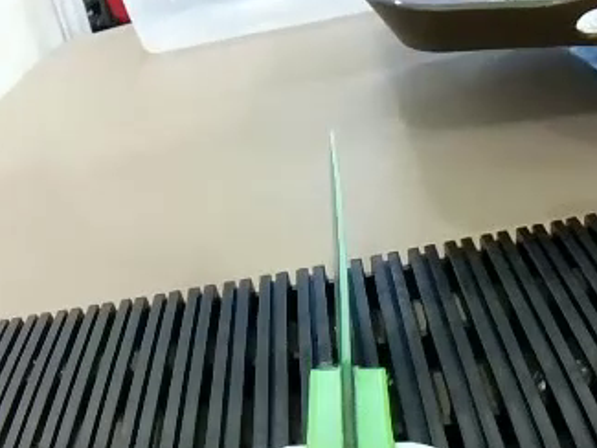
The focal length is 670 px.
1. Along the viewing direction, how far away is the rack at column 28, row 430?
approximately 22.8 centimetres
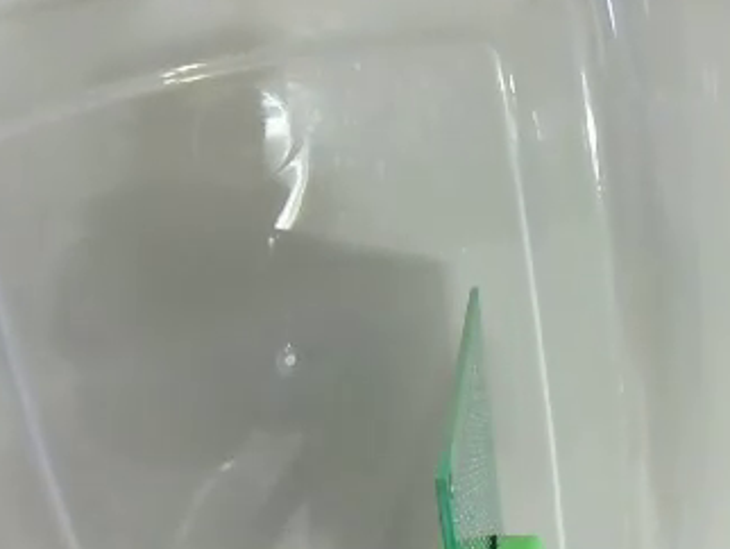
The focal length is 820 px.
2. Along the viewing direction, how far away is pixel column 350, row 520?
approximately 18.9 centimetres
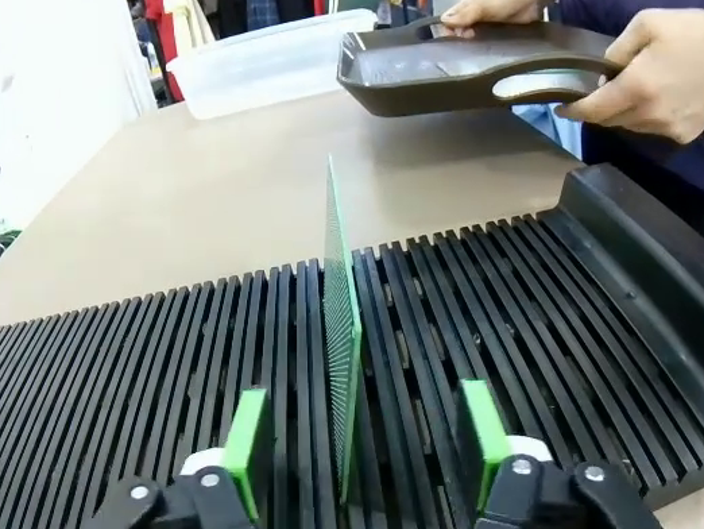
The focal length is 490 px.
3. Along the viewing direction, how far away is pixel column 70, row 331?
approximately 26.1 centimetres
